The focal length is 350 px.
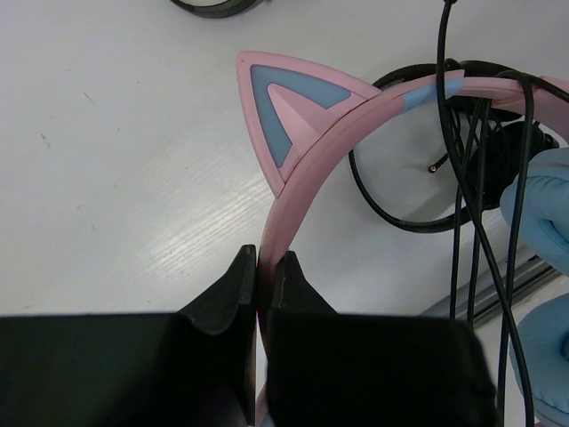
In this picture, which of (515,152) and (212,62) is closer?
(515,152)

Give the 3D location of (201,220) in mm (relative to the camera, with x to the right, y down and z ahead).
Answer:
(-85, 4, 359)

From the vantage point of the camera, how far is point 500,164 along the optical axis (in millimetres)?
304

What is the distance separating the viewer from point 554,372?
148 mm

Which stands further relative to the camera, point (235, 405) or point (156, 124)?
point (156, 124)

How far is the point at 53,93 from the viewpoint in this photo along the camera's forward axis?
1.154 ft

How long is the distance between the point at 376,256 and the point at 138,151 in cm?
26.5

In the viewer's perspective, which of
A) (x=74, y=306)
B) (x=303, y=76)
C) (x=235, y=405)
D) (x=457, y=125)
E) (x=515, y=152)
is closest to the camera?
(x=235, y=405)

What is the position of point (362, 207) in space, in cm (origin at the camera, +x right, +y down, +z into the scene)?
(7.8, -0.9, 35.1)

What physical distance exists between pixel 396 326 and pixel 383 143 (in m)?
0.331

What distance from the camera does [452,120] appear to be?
33.2cm

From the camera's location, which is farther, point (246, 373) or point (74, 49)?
point (74, 49)

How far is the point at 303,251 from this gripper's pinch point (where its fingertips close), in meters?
0.211

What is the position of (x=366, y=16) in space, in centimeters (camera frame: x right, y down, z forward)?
(7.9, -19.3, 33.4)

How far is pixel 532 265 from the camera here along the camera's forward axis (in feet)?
1.145

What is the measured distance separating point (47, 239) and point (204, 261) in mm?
169

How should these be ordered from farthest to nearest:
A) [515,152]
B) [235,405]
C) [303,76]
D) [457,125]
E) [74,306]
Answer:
1. [74,306]
2. [457,125]
3. [515,152]
4. [303,76]
5. [235,405]

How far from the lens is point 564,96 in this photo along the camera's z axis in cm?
12.6

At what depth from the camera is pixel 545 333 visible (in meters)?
0.159

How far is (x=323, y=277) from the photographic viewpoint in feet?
1.180

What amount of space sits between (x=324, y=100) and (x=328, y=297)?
27.0 centimetres

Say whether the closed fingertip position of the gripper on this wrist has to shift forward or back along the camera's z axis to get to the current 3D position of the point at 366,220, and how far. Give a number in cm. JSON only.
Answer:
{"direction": "forward", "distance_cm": 20.2}

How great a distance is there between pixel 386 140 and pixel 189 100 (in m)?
0.199

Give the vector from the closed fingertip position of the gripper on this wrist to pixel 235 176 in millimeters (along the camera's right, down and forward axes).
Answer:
(-44, -57, 204)

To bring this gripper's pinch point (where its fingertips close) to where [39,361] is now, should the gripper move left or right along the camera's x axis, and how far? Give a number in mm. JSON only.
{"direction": "left", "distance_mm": 17}

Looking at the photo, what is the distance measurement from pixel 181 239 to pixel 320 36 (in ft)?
0.805

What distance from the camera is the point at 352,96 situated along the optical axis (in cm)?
12.4
